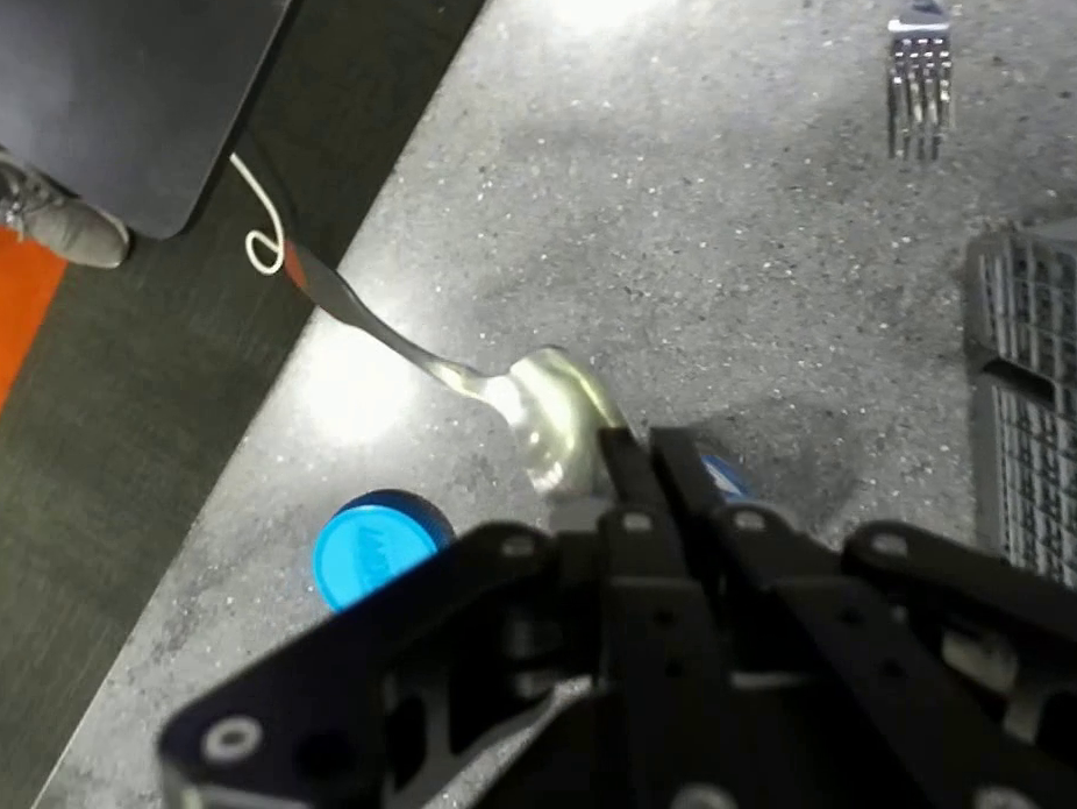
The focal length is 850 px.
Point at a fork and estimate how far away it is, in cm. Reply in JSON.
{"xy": [920, 71], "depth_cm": 38.5}
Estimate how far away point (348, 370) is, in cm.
46.2
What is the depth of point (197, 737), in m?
0.085
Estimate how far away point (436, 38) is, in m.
1.214
